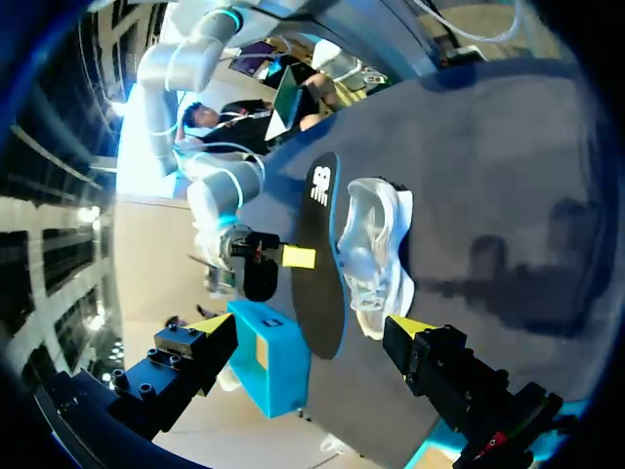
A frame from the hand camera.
(1) From this vantage point, how far off is pixel [179, 204] in cm? A rough figure will do. Tell me briefly.
Solution: Its depth is about 193 cm.
(2) From this vantage point, how far off is pixel [174, 224] in cm? A rough figure will do. Tell me briefly.
Solution: Its depth is about 192 cm.
(3) From this vantage point, how far off is pixel [305, 206] in cm? A rough figure will do. Tell me briefly.
Solution: Its depth is about 27 cm.
(4) From this vantage point, how far off is pixel [417, 195] in cm? A rough figure will do. Tell me briefly.
Solution: Its depth is about 34 cm.
(5) From this vantage point, how far off is pixel [474, 302] in cm? A rough figure will do. Tell me briefly.
Solution: Its depth is about 24 cm.
(6) From this vantage point, how far off is pixel [301, 126] in cm? A rough figure will do. Tell me briefly.
Solution: Its depth is about 106 cm.
(7) Distance between pixel [377, 151] and pixel [174, 224] please
Answer in cm. A rough figure will do. Tell me briefly.
Solution: Best guess: 223 cm.
(8) Between pixel [417, 195] and pixel [301, 126], what's the distance in cm? A rough figure will do. Tell me briefly.
Solution: ~95 cm
